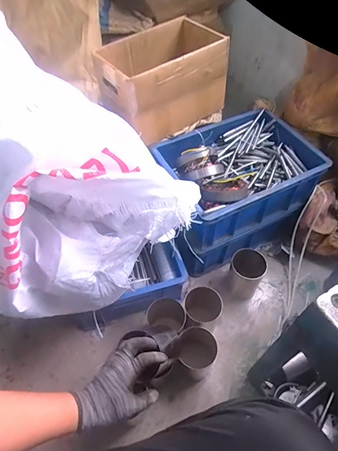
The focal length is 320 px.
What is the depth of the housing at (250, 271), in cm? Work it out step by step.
Edges: (247, 248), (247, 300)
Physical size: about 14.5 cm
Size in pixels = 300 - 248 = 52 px
Distance = focal length * physical size / size in pixels = 320 * 14.5 / 52 = 89.2 cm
